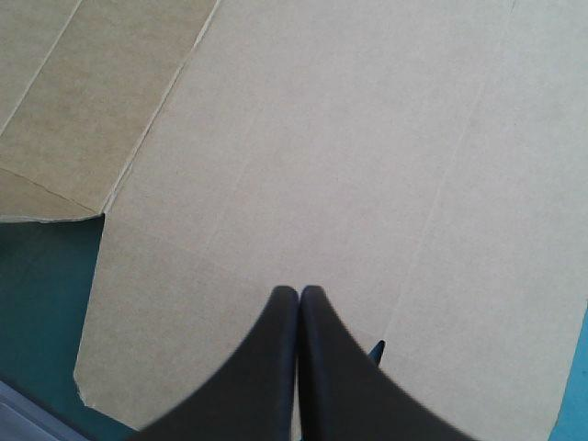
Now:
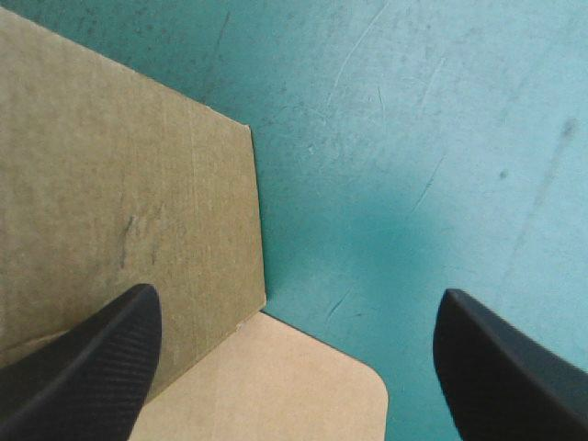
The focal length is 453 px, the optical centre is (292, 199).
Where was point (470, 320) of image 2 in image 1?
on the gripper
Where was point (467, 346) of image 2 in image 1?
on the gripper
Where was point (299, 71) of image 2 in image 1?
out of view
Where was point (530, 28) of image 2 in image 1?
out of view
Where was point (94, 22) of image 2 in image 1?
out of view
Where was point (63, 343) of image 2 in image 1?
on the gripper
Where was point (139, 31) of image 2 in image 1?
out of view
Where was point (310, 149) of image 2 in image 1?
out of view
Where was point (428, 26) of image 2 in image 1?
out of view
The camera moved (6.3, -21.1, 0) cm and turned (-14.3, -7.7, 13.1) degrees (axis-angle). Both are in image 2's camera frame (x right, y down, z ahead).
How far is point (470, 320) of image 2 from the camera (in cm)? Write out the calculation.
Same point in image 1: it moves with the camera, so can't triangulate
Depth ≈ 10.1 cm
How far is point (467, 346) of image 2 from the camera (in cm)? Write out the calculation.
Same point in image 1: it moves with the camera, so can't triangulate
Depth ≈ 10.2 cm
